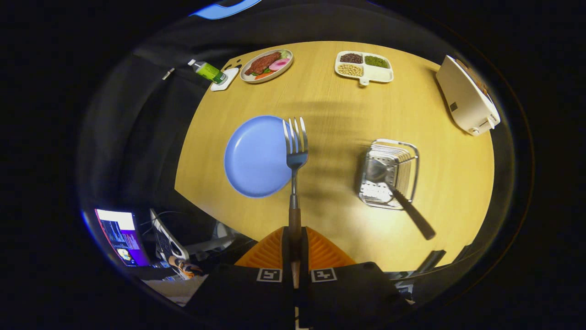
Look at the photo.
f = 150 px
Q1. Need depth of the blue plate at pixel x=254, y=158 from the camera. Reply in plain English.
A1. It's 34.1 centimeters away.

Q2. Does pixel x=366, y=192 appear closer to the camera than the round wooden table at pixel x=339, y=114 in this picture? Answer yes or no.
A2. Yes

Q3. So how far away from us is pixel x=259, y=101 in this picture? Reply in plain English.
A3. That's 37.6 centimeters.

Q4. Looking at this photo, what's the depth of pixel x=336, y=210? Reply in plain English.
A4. Roughly 26.9 centimeters from the viewpoint.

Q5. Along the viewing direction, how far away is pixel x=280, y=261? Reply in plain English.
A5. About 7.9 centimeters.

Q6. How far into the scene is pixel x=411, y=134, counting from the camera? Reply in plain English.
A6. 22.9 centimeters, roughly.

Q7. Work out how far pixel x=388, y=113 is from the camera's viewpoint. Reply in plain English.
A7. Its depth is about 25.3 centimeters.

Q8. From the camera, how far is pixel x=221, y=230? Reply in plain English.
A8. 111.6 centimeters, roughly.

